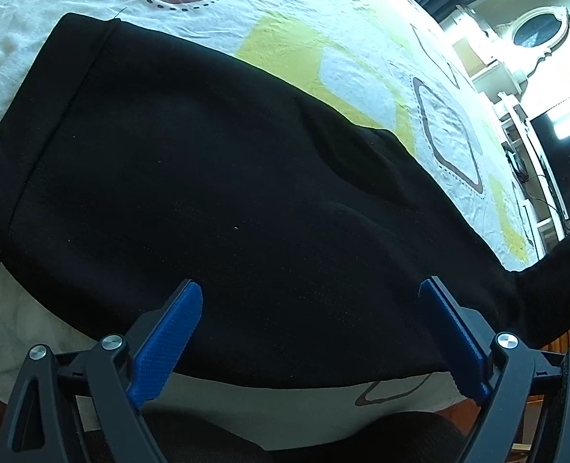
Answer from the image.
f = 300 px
please estimate depth for the bed seen at [359, 48]
(Unit: mm)
Answer: Estimated at 377 mm.
For this photo, is the spot at pixel [515, 85] or the spot at pixel [272, 19] closer to the camera?
Answer: Closer: the spot at pixel [272, 19]
